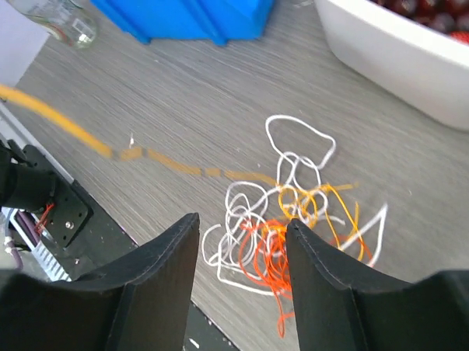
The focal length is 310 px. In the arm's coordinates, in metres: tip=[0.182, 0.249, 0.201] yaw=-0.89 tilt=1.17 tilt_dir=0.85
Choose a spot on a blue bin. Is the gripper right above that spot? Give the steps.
Blue bin: at (220, 21)
Going straight down, the gripper lands at: (310, 247)
Gap right in the picture: about -0.083 m
Gap up in the picture: about 0.264 m
Picture right, in the arm's axes = (cos(yaw), sin(yaw)) = (cos(-0.89), sin(-0.89)) = (0.629, -0.777)
Picture up, in the arm's axes = (-sin(yaw), cos(yaw)) = (0.777, 0.629)
Move = gap right * picture right + gap up * picture up = -0.083 * (0.629, -0.777) + 0.264 * (0.777, 0.629) = (0.153, 0.231) m
Goal = tip + move = (0.182, 0.249) + (0.153, 0.231) = (0.335, 0.480) m
Distance to move = sqrt(0.153^2 + 0.231^2) = 0.277 m
Lined up (within 0.02 m)? 0.277 >= 0.02, so no
